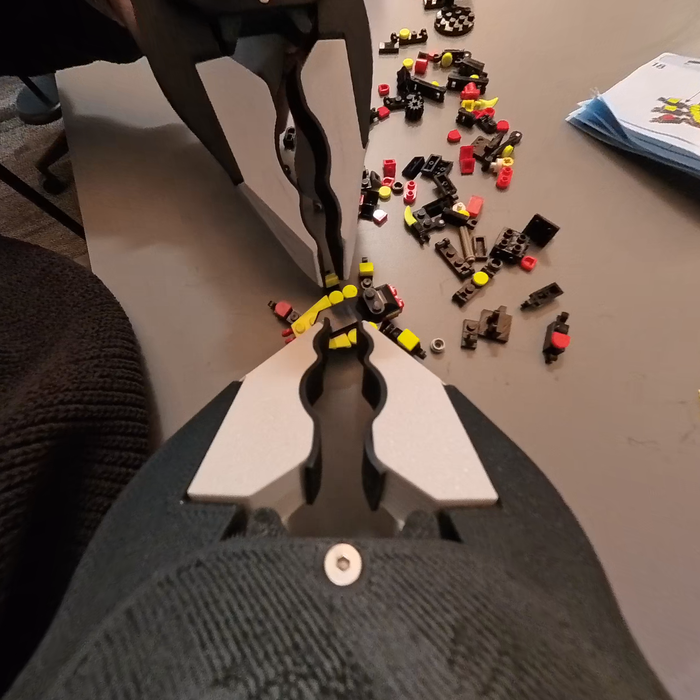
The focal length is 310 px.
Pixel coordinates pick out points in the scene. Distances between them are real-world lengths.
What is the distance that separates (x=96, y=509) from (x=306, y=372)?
4.55 inches

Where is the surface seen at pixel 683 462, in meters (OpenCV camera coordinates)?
(0.159, 0.054, 0.150)

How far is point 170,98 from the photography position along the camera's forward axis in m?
0.12

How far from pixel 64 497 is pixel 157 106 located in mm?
284

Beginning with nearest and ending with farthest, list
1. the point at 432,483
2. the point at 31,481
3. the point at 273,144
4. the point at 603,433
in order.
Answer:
the point at 432,483
the point at 31,481
the point at 273,144
the point at 603,433

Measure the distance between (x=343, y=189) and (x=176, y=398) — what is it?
0.14 metres

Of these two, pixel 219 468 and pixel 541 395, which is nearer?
pixel 219 468

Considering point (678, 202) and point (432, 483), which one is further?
point (678, 202)

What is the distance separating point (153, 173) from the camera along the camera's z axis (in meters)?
0.22

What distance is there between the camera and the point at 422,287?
186mm

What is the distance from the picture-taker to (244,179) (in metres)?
0.13

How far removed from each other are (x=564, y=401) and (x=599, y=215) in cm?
12.3

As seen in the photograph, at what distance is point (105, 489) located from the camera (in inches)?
5.18

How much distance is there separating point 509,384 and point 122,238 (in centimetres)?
26.0

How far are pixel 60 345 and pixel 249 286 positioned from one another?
0.10m

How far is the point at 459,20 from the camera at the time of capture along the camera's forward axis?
25.2cm

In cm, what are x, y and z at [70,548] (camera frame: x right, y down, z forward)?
(-11.0, 7.8, 11.9)

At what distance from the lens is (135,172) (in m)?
0.23

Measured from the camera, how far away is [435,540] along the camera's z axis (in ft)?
0.17

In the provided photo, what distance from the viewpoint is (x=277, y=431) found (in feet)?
0.26

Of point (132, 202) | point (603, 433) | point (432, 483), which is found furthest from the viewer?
point (132, 202)

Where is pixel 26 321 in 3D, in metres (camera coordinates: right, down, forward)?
(-0.169, -0.015, 0.159)
